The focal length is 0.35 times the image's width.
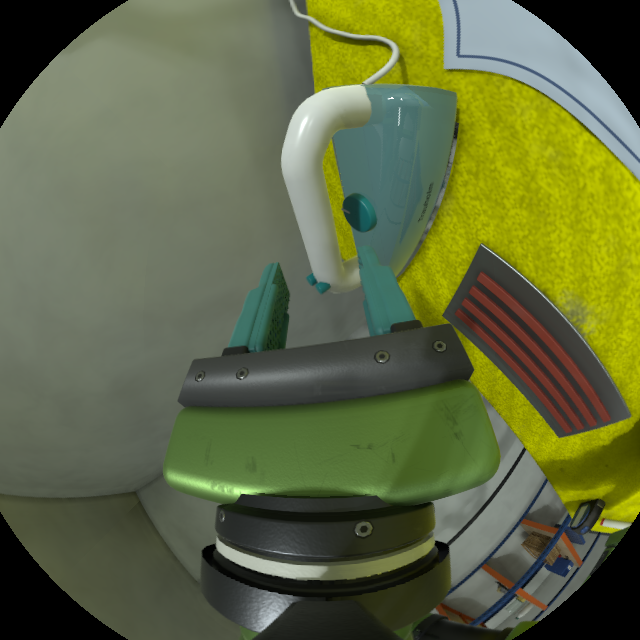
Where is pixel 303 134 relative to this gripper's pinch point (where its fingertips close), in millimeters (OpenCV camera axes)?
(-11, -83, -43)

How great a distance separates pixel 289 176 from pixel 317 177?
0.063 feet

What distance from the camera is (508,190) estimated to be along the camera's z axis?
120mm

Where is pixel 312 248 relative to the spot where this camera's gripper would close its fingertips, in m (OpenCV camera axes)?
(-0.007, -0.028, 0.036)

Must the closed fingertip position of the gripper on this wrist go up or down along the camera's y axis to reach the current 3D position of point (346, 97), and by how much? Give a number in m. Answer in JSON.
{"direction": "up", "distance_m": 0.113}

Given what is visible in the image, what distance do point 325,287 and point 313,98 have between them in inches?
6.67

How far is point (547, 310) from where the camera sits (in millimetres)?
139

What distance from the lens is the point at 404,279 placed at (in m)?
0.329

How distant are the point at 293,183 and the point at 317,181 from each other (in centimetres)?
1.7

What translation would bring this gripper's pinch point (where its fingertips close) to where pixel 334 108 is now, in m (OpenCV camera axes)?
(0.008, -0.101, -0.053)

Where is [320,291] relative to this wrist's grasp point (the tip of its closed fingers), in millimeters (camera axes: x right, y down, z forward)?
(0, 4, 74)

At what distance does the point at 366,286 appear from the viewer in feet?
0.345

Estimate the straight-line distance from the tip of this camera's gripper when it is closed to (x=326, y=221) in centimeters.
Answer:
4.7

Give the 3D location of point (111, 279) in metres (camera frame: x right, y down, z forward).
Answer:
(-0.347, -0.067, 0.256)

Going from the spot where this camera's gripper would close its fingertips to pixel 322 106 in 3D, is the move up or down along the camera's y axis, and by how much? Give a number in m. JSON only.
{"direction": "up", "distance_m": 0.100}

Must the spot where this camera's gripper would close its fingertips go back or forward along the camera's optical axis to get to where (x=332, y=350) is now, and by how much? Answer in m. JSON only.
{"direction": "back", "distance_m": 0.083}

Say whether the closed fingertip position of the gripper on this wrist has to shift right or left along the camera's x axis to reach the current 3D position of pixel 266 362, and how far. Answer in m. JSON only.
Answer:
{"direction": "left", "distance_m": 0.018}

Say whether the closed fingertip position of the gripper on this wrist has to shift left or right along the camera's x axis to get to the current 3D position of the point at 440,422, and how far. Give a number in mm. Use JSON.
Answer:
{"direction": "right", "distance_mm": 27}

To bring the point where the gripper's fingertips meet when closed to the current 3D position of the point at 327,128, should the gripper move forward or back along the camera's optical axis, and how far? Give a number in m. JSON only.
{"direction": "back", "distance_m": 0.043}

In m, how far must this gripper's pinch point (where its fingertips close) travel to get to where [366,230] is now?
0.087
